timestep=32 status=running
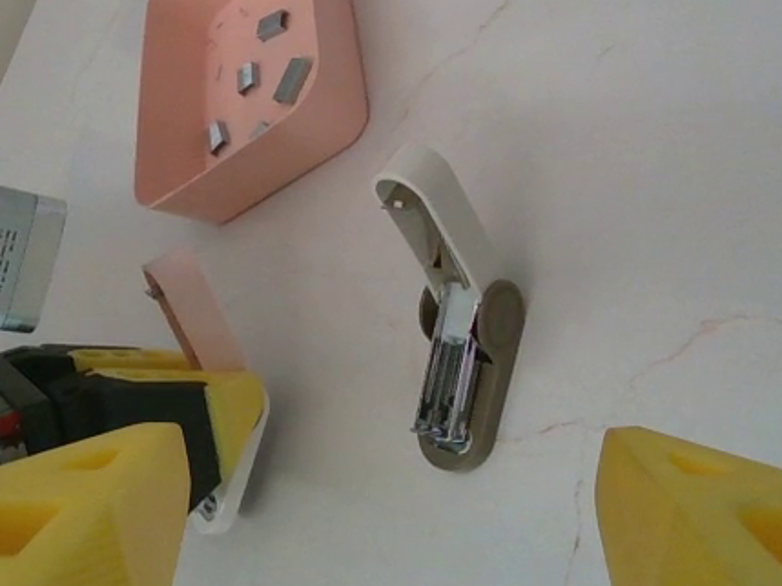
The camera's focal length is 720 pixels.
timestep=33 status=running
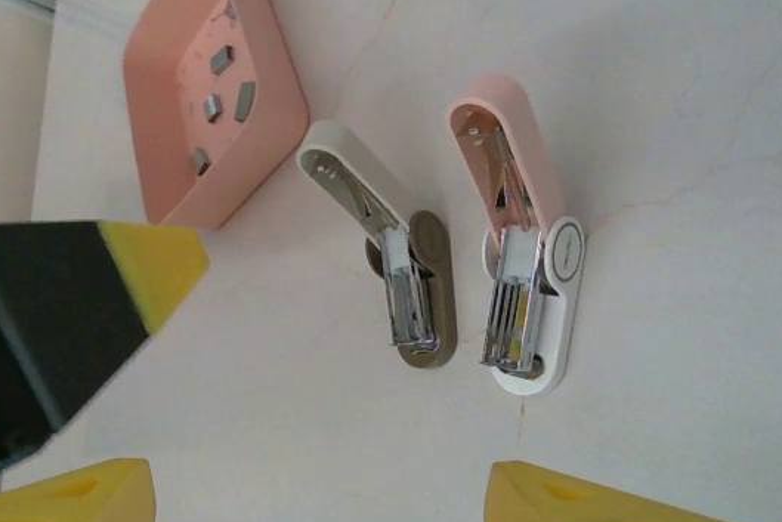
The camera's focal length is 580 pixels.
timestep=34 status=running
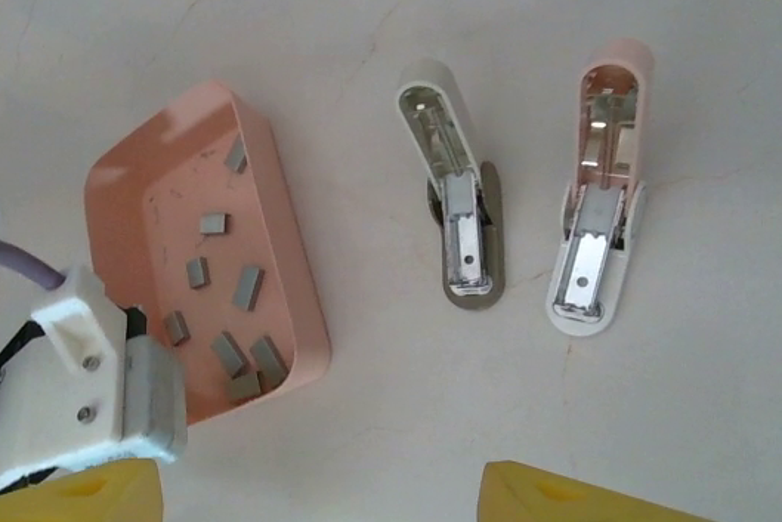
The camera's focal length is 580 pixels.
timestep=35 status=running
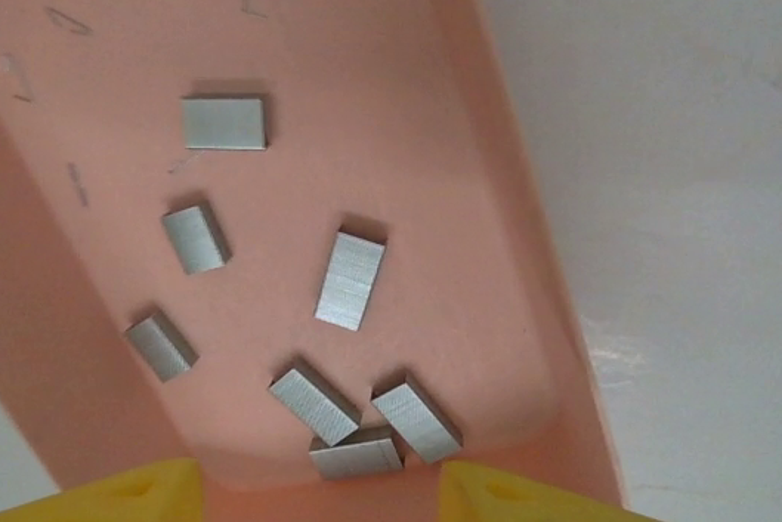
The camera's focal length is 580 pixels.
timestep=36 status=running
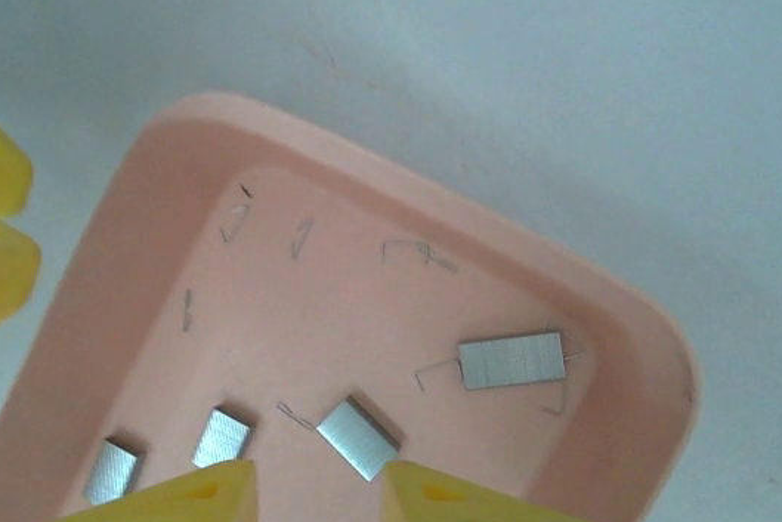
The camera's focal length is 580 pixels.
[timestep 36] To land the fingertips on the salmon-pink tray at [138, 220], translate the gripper 4.6cm left, 2.0cm up and 6.8cm forward.
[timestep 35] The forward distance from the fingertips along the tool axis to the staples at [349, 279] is 6.8cm.
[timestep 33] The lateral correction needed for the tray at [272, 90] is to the left.
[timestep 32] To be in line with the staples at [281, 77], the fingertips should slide 5.9cm left.
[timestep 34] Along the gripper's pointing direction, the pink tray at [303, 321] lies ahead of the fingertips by 18.2cm.
